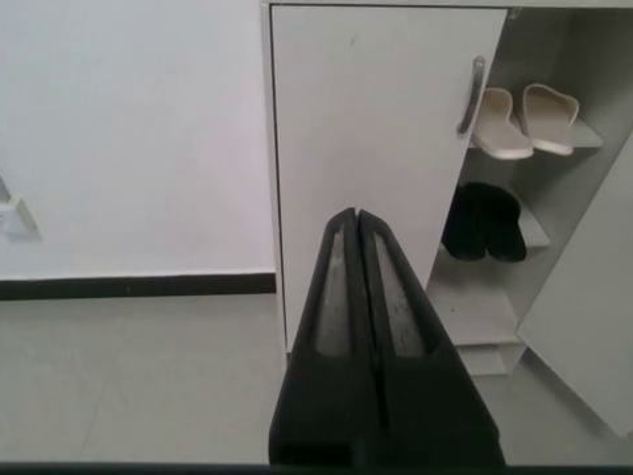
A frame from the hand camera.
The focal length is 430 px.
Where along the depth axis is the spot at pixel 280,239, counting from the camera? Report lengths in inches. Digits only.
=> 22.9
From this vantage point, how far off is the spot at pixel 348,131? Report lengths in inches. Digits only.
=> 19.5
How much distance separates the camera from the spot at pixel 317,213? Report lengths in inches. Digits only.
=> 22.4
Which is farther away in this picture, the spot at pixel 96,209 or the spot at pixel 537,120?
=> spot at pixel 96,209
